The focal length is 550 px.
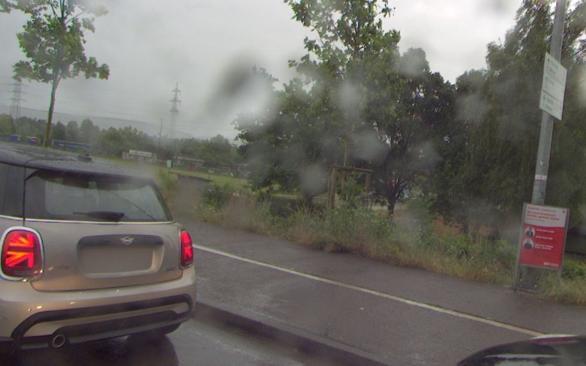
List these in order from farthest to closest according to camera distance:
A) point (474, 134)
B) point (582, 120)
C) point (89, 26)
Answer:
point (474, 134) → point (582, 120) → point (89, 26)

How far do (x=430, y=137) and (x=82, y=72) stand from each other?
94.3 feet

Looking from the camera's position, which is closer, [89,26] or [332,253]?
[332,253]

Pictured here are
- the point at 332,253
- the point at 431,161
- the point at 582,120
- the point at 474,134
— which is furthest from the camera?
the point at 431,161

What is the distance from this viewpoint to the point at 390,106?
1076 cm

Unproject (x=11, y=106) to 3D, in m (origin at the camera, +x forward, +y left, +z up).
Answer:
(22.81, 10.59, 2.80)

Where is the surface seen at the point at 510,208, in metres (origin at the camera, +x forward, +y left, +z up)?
(30.77, -12.84, -1.46)

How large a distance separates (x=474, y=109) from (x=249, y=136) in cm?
1860

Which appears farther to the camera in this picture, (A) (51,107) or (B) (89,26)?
(B) (89,26)

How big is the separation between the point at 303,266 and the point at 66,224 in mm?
4780

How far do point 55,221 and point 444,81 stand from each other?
37784 mm

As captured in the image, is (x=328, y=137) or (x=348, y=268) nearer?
(x=348, y=268)

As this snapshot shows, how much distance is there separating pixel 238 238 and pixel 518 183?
2745 cm

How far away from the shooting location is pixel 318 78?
1051 cm

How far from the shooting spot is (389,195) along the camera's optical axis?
1662 inches

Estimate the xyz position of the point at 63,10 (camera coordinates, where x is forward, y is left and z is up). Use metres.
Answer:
(18.83, 7.20, 5.31)

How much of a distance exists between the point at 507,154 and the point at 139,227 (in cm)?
3093

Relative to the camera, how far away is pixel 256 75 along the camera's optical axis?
4513 cm

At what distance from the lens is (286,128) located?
44.7m

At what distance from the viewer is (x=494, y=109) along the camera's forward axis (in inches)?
1211

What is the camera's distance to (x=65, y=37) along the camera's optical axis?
19.2m

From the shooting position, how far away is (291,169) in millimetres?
42435

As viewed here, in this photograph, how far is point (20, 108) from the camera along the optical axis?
2297 centimetres
